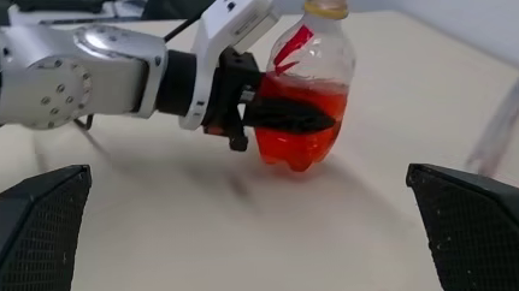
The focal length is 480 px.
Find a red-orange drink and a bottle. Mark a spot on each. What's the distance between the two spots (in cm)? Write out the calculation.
Red-orange drink: pixel (300, 152), depth ≈ 37.5 cm
Bottle: pixel (311, 65), depth ≈ 34.4 cm
Difference across the image ≈ 6.4 cm
Depth difference = 37.5 − 34.4 = 3.1 cm
Straight-line distance = √(difference across the image² + depth difference²) = √(6.4² + 3.1²) = 7.1 cm
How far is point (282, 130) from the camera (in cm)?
36.4
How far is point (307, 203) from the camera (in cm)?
38.1
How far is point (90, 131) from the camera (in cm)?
43.0
